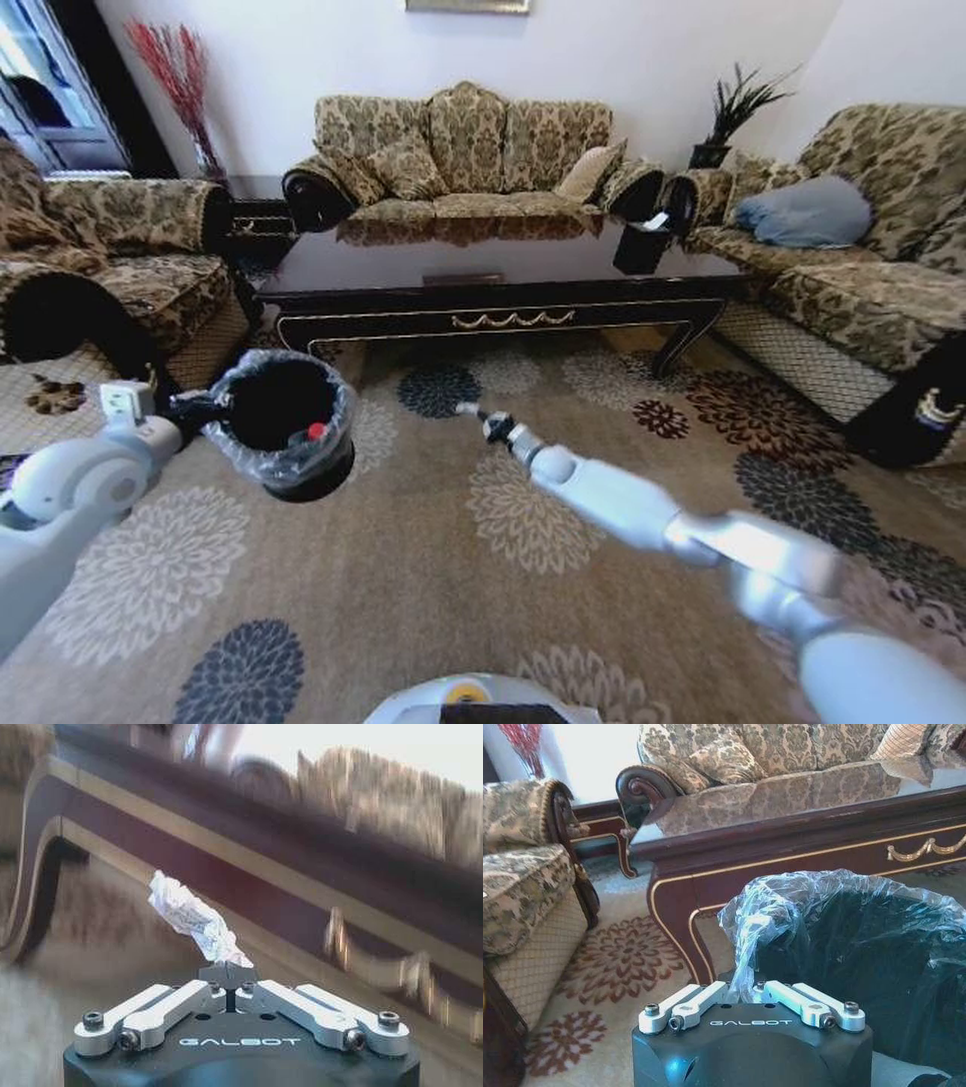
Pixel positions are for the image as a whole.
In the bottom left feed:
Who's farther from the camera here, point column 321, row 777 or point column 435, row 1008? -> Point column 321, row 777
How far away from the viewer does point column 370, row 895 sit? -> 20.5 inches
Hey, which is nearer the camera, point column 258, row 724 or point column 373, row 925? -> Point column 373, row 925
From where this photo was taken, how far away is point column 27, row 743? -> 42.3 inches
